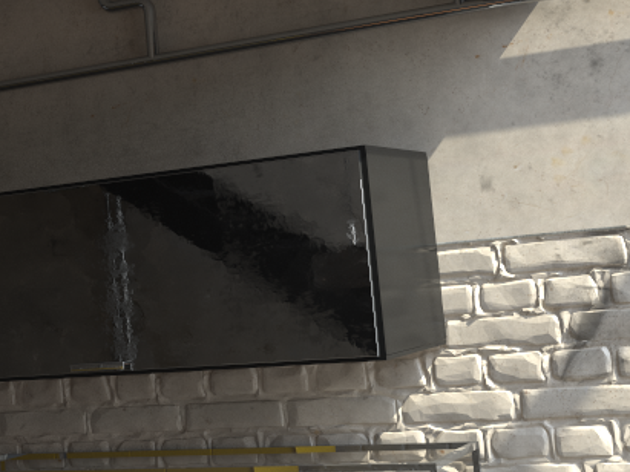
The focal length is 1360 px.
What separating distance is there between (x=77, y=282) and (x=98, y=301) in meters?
0.07

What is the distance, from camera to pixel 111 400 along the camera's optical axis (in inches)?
132

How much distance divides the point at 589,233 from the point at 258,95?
83cm

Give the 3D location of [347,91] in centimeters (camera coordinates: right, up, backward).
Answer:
(7, 33, -309)

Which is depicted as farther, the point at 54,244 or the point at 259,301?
the point at 54,244

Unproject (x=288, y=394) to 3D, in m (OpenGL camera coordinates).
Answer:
(-0.06, -0.36, -3.17)

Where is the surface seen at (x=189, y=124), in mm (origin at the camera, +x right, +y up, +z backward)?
(-304, 268, -3260)

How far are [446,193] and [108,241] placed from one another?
75 cm

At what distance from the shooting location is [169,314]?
9.36 ft

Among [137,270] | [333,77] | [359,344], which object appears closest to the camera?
[359,344]

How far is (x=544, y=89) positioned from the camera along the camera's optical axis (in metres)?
2.92

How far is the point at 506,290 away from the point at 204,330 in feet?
2.16

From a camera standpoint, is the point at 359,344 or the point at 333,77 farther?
the point at 333,77

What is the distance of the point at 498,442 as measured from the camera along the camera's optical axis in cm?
297

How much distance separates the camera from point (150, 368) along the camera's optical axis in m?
2.87

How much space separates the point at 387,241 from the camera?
8.98ft

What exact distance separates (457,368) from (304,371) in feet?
1.20

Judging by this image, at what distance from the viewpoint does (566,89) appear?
2898mm

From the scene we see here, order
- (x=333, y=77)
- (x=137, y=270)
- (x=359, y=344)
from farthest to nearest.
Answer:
1. (x=333, y=77)
2. (x=137, y=270)
3. (x=359, y=344)

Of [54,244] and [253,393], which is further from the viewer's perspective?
[253,393]

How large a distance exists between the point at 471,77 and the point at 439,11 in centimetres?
16

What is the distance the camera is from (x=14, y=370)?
9.88ft

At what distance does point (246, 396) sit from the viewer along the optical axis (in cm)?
322
